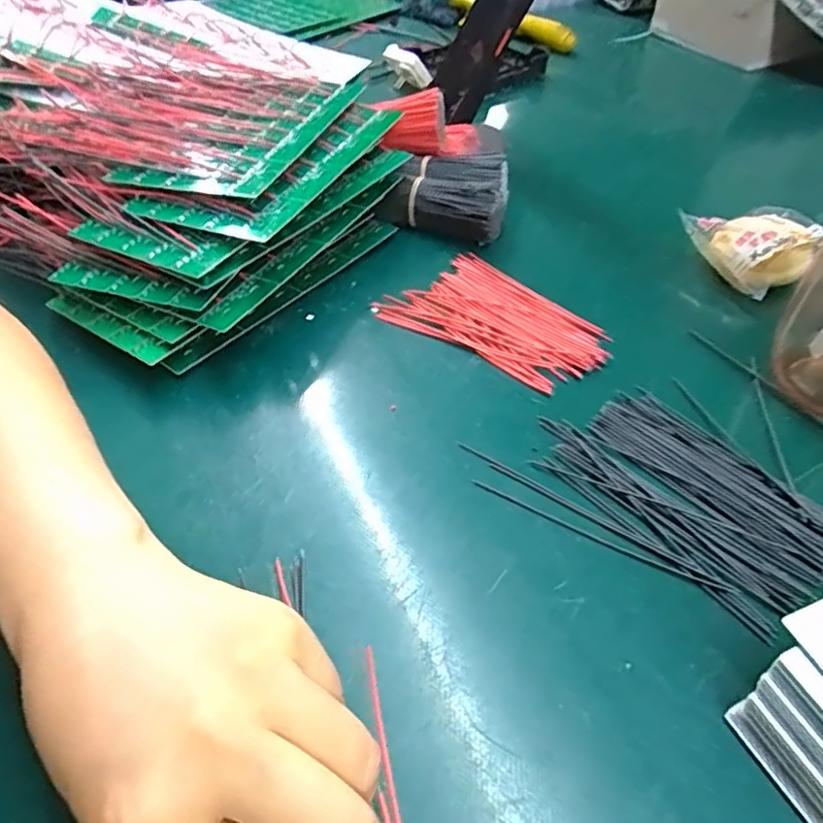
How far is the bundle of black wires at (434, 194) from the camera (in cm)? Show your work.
Edge pixels: (379, 203), (507, 203)
Real span ≈ 9.5 cm
Span in the image = 507 - 379 = 128 px
Focal length ≈ 600 px
Distance from the camera = focal length * real span / span in the image = 600 * 9.5 / 128 = 44.5 cm
